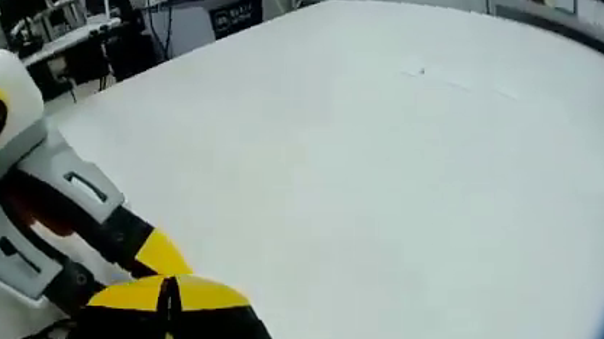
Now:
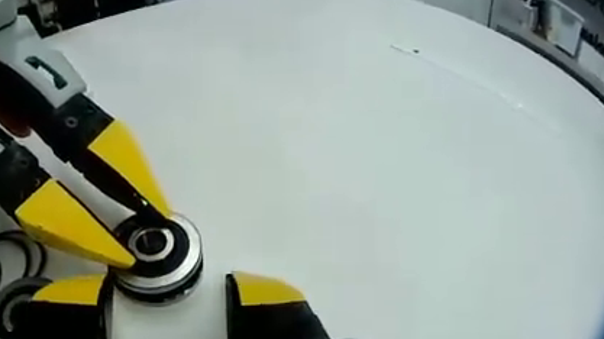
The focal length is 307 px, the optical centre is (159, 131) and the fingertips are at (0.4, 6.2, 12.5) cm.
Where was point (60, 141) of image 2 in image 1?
[107, 248]
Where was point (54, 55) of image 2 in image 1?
[89, 168]
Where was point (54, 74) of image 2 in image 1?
[93, 188]
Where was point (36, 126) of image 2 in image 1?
[80, 232]
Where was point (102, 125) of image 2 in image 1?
[145, 234]
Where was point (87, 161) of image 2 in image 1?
[135, 267]
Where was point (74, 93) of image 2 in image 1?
[115, 206]
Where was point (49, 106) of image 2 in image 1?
[95, 222]
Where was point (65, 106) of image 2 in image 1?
[110, 221]
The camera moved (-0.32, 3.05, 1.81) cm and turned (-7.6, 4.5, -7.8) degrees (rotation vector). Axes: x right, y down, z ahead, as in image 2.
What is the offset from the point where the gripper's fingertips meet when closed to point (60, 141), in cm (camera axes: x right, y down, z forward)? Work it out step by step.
Same point in image 1: (107, 248)
Lens distortion: too large to triangulate
Depth: about 13.3 cm
Right of the camera: about -4.5 cm
Down from the camera: about 0.5 cm
From the fingertips = (right, down, depth) - fingertips = (-4.5, 0.5, 13.3) - (0.4, 6.2, 12.5) = (-4.9, -5.7, 0.8) cm
If I closed now, would that point be between the fingertips? no
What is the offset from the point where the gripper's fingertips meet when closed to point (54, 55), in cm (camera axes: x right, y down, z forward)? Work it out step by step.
Same point in image 1: (89, 168)
Lens distortion: too large to triangulate
Depth: about 14.3 cm
Right of the camera: about -5.2 cm
Down from the camera: about -3.7 cm
From the fingertips = (right, down, depth) - fingertips = (-5.2, -3.7, 14.3) - (0.4, 6.2, 12.5) = (-5.6, -9.9, 1.8) cm
If I closed now, would that point be between the fingertips? no
